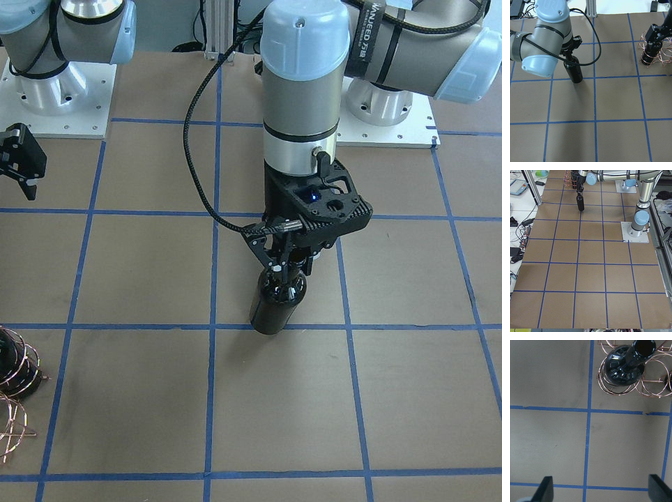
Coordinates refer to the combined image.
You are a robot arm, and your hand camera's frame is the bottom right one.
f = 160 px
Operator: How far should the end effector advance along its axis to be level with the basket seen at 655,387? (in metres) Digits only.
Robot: 0.288
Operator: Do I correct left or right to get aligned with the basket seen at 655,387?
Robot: right
